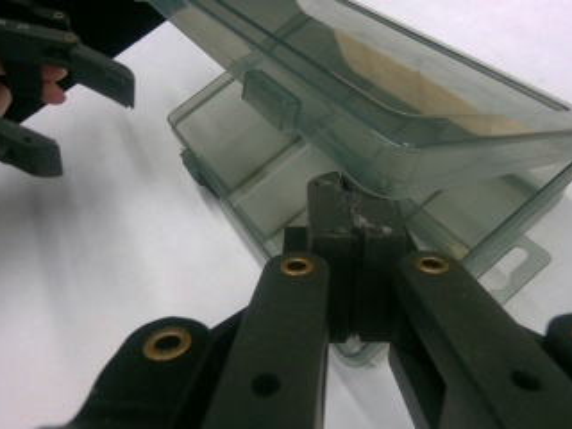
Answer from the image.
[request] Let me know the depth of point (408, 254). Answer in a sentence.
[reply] Point (408, 254) is at a depth of 7.8 centimetres.
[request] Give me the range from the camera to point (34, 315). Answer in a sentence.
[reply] In this image, the depth of point (34, 315) is roughly 27.5 centimetres.
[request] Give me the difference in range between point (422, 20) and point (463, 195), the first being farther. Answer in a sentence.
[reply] Along the depth axis, point (422, 20) lies beyond point (463, 195) by 7.7 centimetres.
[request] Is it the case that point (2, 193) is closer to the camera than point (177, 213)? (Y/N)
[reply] N
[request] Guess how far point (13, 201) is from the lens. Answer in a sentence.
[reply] Along the camera's viewing axis, point (13, 201) is 35.4 centimetres out.
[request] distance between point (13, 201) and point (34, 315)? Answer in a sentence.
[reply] The 3D distance between point (13, 201) and point (34, 315) comes to 13.1 centimetres.
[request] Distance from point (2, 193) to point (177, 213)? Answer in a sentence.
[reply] The 3D distance between point (177, 213) and point (2, 193) comes to 20.3 centimetres.
